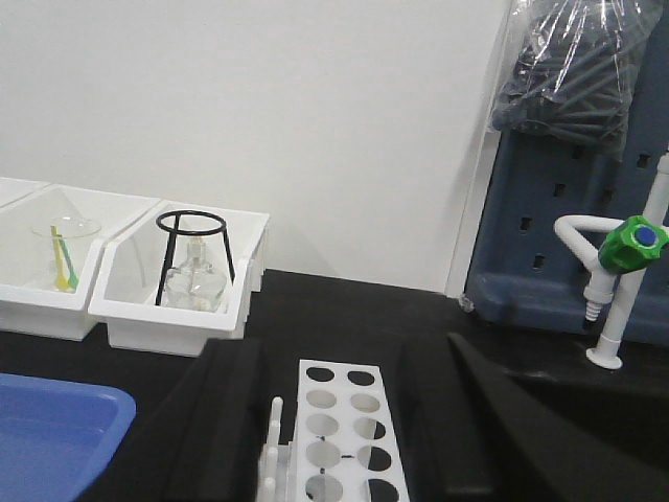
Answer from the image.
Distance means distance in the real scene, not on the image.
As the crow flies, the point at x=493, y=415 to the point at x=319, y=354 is 556 millimeters.
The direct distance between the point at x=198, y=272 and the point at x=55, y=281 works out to 181 millimeters.
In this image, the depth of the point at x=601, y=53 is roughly 638 millimeters.
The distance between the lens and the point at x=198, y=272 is 637 millimeters.
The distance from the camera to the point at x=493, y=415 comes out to 79 millimeters.
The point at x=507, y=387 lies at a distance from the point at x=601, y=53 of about 674 millimeters.
